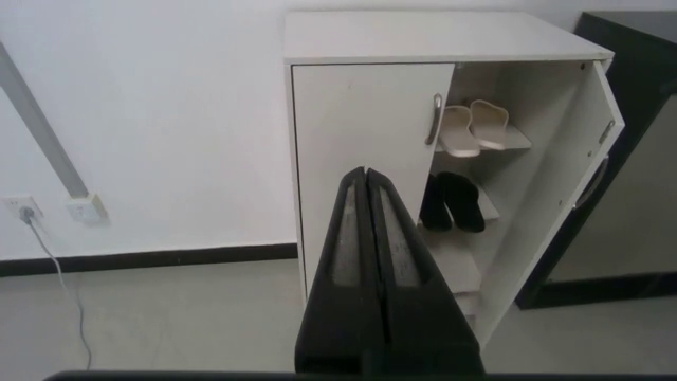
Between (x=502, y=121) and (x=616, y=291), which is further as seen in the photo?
(x=616, y=291)

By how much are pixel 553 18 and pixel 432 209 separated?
19.46 inches

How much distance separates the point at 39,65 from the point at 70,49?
0.08m

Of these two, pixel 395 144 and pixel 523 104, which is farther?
pixel 523 104

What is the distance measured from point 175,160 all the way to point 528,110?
0.82m

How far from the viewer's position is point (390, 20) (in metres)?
0.63

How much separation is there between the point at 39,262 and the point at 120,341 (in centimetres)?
37.4

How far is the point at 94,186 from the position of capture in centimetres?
88.8

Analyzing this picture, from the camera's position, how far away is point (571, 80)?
58.5cm

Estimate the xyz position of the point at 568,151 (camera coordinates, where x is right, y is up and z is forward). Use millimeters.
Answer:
(412, 76, 613)

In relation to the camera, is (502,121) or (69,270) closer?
(502,121)

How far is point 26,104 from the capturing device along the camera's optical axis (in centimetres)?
72.8

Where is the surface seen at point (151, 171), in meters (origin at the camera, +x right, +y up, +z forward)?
(-0.472, 0.058, 0.880)

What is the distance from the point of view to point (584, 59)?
55.5cm

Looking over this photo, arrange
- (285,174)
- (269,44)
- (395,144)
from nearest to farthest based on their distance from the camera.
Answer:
(395,144)
(269,44)
(285,174)

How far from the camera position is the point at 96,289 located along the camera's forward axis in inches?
40.95

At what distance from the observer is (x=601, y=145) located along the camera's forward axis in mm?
549

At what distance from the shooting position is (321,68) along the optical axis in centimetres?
47.7

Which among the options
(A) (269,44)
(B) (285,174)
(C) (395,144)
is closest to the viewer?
(C) (395,144)

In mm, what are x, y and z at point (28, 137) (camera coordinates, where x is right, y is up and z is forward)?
(-704, 131, 787)

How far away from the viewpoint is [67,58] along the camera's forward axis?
694 mm

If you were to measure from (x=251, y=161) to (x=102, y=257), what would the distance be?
58.3cm

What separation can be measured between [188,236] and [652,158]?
1.14 m
